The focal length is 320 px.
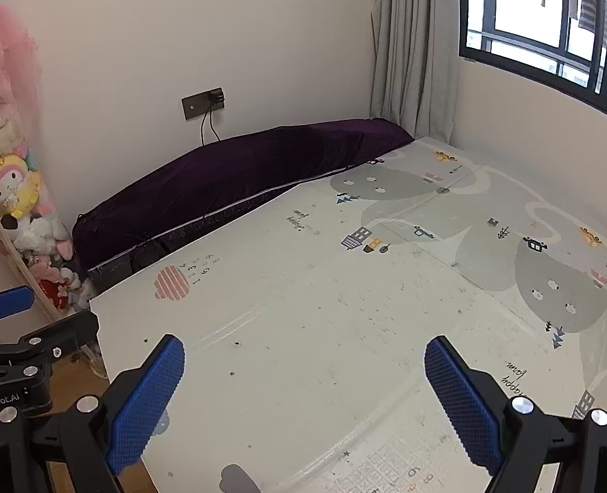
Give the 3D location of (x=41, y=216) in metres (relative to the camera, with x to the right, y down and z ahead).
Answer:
(-0.801, -0.098, 0.722)

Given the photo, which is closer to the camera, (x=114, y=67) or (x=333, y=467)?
(x=333, y=467)

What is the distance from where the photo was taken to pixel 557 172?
3.584ft

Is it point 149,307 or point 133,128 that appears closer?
point 149,307

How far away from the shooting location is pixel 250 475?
0.483 m

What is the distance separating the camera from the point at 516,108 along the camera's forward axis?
44.97 inches

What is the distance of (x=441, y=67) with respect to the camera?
1272mm

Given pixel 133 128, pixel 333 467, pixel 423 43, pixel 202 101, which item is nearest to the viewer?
pixel 333 467

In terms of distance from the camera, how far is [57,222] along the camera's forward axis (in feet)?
2.636

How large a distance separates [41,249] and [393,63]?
1724mm

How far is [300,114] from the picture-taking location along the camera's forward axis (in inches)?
55.86

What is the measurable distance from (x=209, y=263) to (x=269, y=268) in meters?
0.188

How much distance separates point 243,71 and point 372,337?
1.100 m

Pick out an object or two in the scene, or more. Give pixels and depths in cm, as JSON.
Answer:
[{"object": "curtain", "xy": [413, 31], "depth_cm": 120.6}]

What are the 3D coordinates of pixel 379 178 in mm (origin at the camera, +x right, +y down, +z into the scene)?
(308, -275, 1239)

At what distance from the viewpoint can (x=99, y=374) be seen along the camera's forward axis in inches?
41.89

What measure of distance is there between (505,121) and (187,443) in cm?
172.7

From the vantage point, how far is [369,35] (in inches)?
55.07
